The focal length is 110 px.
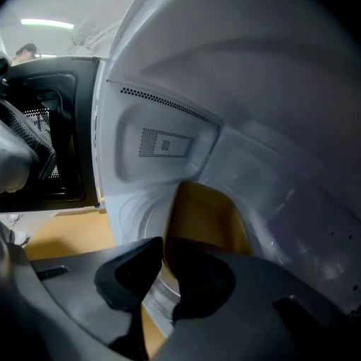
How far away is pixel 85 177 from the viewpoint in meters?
0.130

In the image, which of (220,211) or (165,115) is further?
(220,211)

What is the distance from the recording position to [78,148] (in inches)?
4.09

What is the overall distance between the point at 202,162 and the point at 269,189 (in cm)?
17.6

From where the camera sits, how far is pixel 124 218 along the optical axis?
0.146 meters

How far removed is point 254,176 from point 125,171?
270mm

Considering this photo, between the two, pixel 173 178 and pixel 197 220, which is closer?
pixel 197 220

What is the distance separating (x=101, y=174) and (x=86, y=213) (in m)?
0.101

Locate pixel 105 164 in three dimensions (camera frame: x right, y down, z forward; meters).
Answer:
(-0.107, -0.023, 0.132)

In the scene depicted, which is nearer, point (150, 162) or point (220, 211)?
point (220, 211)

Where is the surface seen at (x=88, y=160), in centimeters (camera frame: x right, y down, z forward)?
(-13.1, -3.1, 12.0)

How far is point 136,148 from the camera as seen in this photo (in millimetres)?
172

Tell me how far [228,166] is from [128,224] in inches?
10.08

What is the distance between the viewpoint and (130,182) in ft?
0.599

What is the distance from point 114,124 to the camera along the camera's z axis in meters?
0.109

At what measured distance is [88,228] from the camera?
142 mm

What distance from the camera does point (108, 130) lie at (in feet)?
0.357
